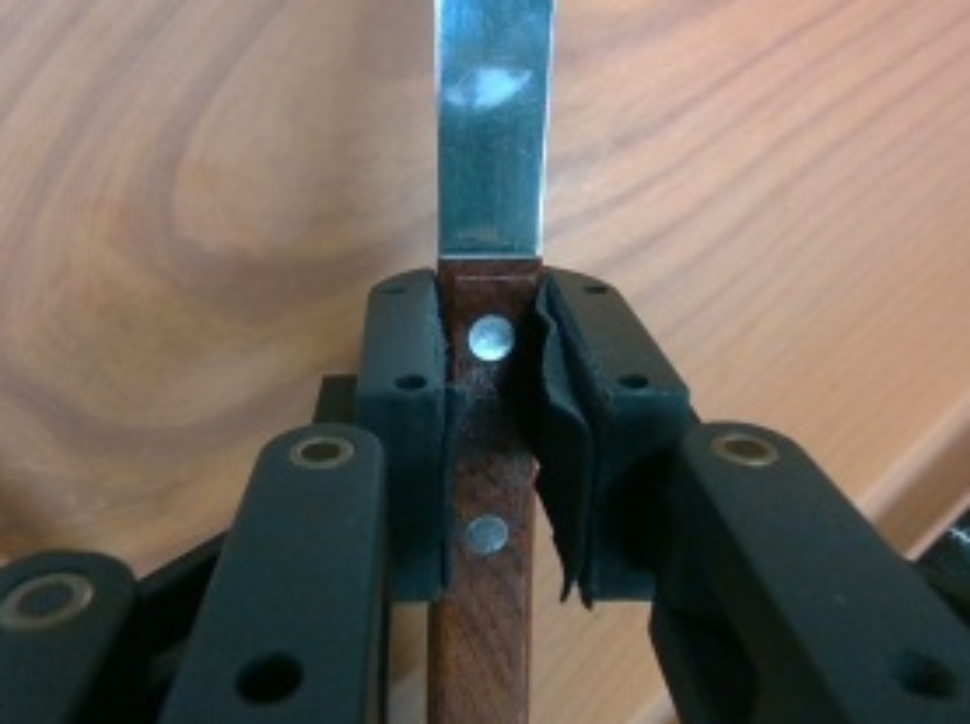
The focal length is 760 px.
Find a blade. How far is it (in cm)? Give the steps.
Pixel: (488, 68)
Opposite edges: (439, 103), (548, 103)
Span in pixels = 548 - 439 = 109 px
True span ≈ 1.3 cm
Depth = focal length · true span / span in pixels = 760 · 1.3 / 109 = 9.1 cm
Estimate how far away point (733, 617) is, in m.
0.06
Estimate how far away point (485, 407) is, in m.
0.10
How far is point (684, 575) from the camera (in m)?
0.07
